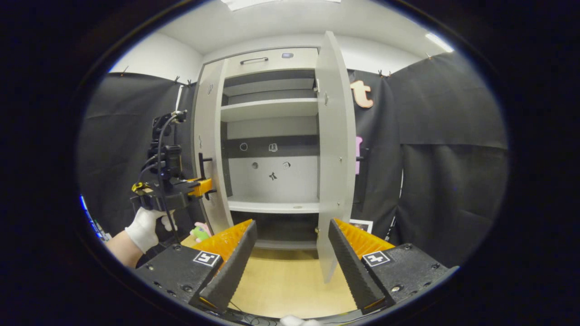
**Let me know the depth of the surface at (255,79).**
50cm

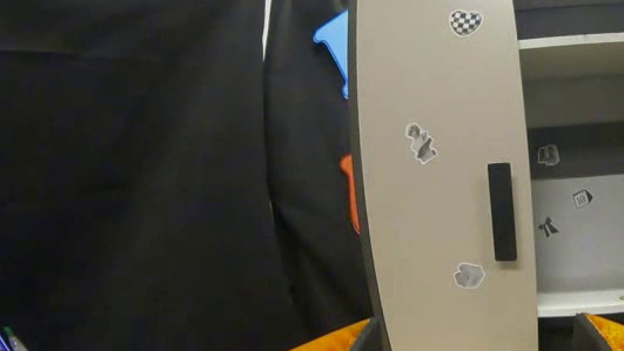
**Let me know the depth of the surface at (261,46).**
119cm

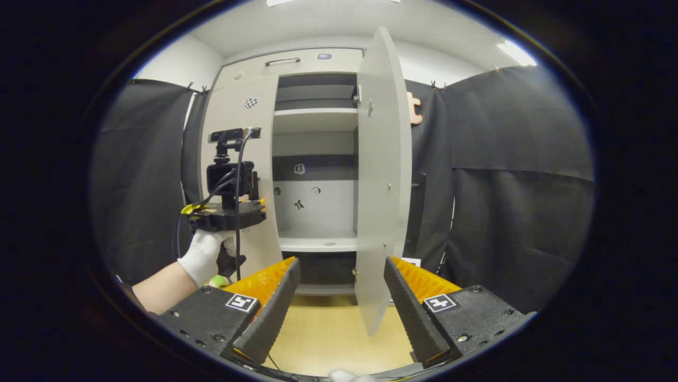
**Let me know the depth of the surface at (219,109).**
36cm

